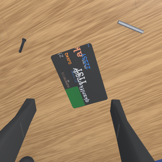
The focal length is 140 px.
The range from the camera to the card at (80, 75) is 7.6 inches.
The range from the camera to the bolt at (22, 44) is 6.8 inches.
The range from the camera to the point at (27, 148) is 10.1 inches.
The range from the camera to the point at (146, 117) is 8.8 inches.
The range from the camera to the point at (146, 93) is 8.0 inches.
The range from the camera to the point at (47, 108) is 8.6 inches.
